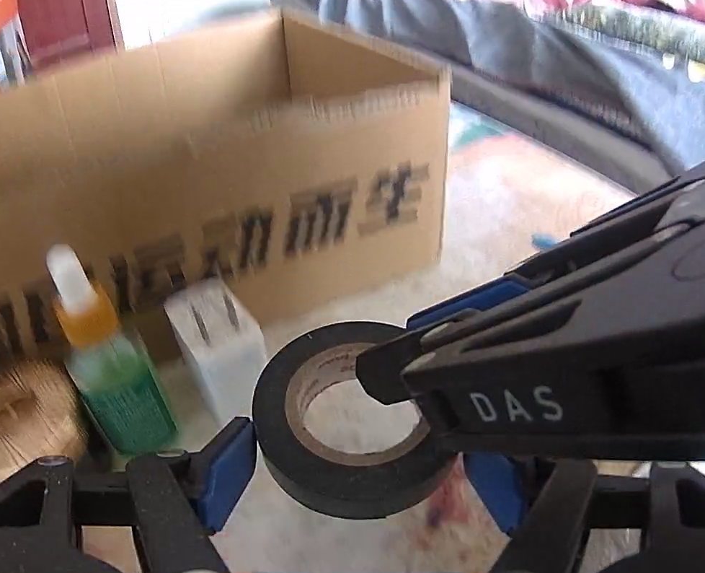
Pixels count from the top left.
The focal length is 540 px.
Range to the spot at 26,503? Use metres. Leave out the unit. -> 0.079
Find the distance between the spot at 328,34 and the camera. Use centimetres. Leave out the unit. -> 31.5
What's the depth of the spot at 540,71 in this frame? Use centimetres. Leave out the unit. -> 48.3
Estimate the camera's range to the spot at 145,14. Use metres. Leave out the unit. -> 1.735
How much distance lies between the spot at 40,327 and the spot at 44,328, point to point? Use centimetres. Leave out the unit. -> 0.2
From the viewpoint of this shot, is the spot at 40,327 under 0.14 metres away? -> no
